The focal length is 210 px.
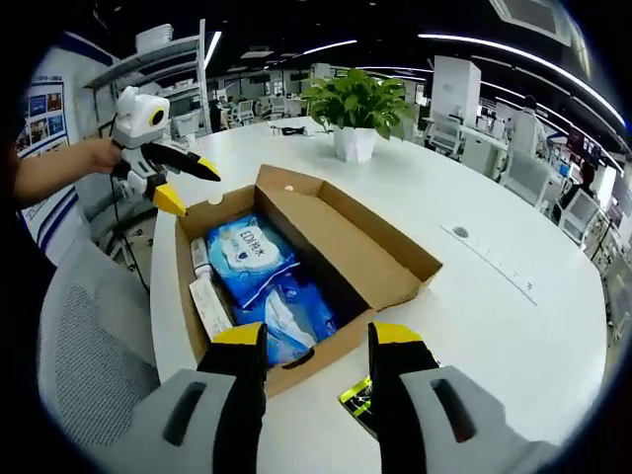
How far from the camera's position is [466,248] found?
1.147 feet

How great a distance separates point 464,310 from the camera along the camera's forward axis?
24.5cm

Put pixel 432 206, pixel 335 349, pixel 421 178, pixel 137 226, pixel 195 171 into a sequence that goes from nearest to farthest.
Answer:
pixel 335 349 < pixel 195 171 < pixel 432 206 < pixel 421 178 < pixel 137 226

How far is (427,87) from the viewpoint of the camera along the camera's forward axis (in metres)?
4.054

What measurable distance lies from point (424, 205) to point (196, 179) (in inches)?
28.75

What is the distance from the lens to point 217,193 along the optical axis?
536 millimetres

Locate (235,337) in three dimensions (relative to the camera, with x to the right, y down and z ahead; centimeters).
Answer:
(-4.0, 5.0, 8.7)

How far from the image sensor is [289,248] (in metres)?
0.286

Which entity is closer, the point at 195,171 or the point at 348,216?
the point at 195,171

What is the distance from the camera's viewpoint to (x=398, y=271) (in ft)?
0.910

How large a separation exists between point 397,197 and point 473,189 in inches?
14.21

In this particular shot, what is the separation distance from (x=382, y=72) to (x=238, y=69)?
15.159 ft

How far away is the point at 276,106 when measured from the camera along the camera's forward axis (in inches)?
192.58

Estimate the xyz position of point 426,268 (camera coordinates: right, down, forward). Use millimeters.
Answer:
(160, 49, 274)

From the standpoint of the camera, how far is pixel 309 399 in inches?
6.87

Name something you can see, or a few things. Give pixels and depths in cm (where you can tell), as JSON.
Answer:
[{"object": "white tube box", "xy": [209, 306], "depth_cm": 19.4}, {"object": "grey mesh chair", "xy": [89, 365]}, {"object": "blue soft pack marked EDI", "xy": [252, 252], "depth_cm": 29.1}, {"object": "green-and-black packet", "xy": [357, 398], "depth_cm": 17.1}, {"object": "potted plant", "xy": [360, 99], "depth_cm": 53.5}]

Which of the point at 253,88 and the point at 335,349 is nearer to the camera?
the point at 335,349

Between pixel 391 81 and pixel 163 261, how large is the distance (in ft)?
2.635
